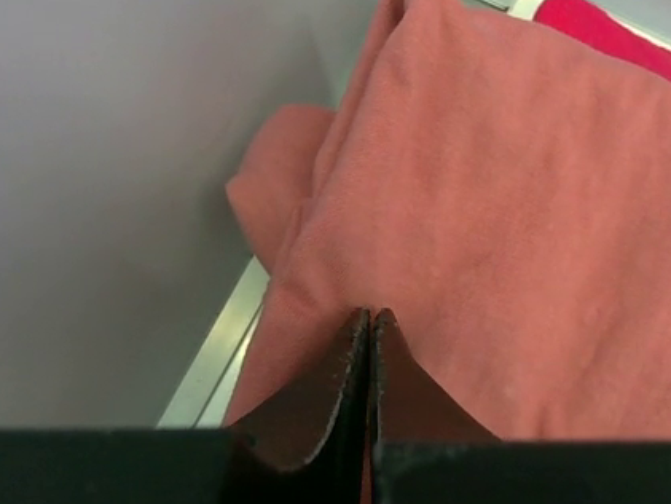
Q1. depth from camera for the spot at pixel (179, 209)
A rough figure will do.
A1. I'd say 0.19 m.

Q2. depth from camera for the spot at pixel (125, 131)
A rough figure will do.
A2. I'd say 0.15 m.

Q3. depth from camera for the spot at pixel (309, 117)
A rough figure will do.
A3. I'd say 0.19 m.

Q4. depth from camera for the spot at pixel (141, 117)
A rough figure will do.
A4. I'd say 0.15 m.

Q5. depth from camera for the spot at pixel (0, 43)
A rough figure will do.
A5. I'd say 0.11 m.

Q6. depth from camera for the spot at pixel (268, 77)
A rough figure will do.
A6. I'd say 0.20 m.

